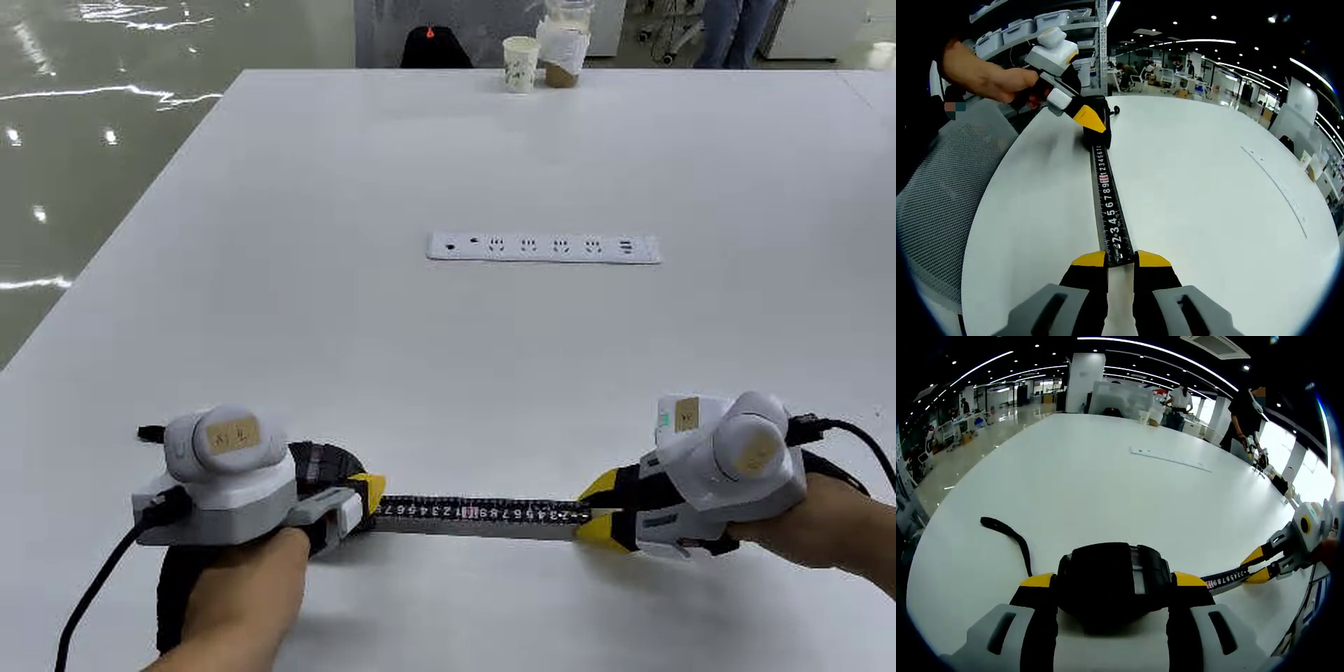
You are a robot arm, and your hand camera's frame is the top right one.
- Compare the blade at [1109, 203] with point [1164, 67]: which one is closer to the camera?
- the blade at [1109, 203]
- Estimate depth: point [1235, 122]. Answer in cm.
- 45.8cm
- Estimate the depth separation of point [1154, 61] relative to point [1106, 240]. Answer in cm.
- 387.3cm
